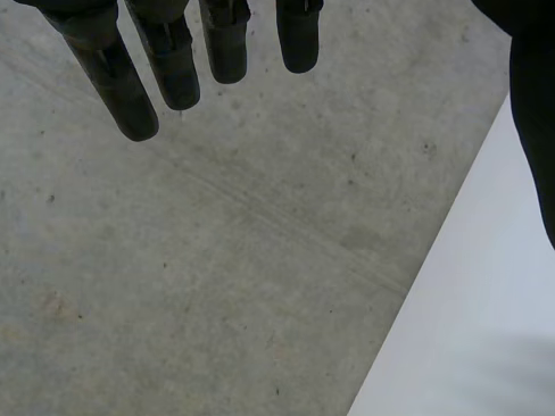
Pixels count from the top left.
**Question:** So how far away from us is the point at <63, 81> in this picture? Tell me briefly.
**Answer:** 0.640 m.

**Question:** distance camera the point at <483, 114>
Answer in a sentence.
**Answer:** Its depth is about 0.698 m.

**Question:** How distant is the point at <63, 81> from the point at <353, 28>? Tell me briefly.
**Answer:** Straight line: 0.427 m.

**Question:** Tell me how far into the scene the point at <349, 88> sits, measured from the camera. Answer in a sentence.
**Answer:** I'd say 0.682 m.

**Question:** How far is the point at <101, 127> from me, looking through this camera? Tell me briefly.
**Answer:** Roughly 0.634 m from the viewpoint.

